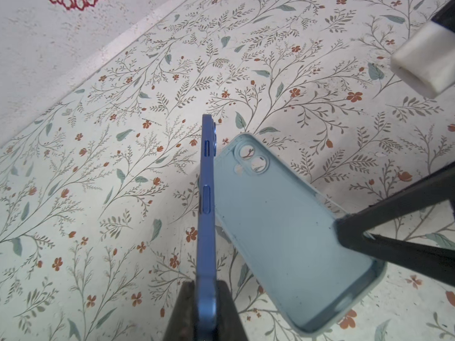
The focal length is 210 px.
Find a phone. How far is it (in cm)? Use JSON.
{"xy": [314, 276], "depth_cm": 14.6}
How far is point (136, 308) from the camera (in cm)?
24.2
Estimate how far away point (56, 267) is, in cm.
29.2
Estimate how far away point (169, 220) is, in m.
0.278
